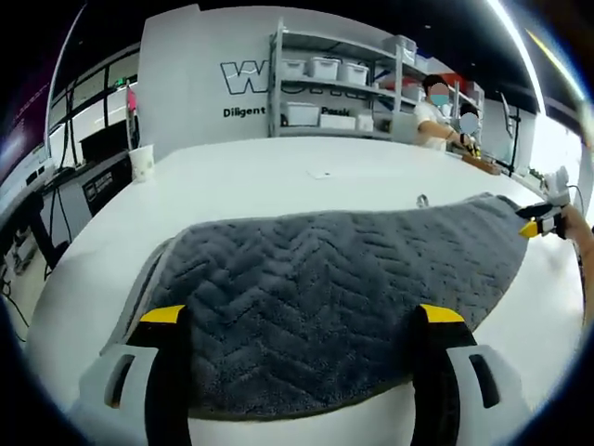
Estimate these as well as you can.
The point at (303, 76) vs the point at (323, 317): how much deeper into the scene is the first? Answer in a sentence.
The point at (303, 76) is more remote from the camera than the point at (323, 317) by 158.8cm.
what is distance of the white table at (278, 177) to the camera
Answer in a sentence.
Judging by eye, the white table at (278, 177) is 36.0cm from the camera.
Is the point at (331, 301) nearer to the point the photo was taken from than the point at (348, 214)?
yes
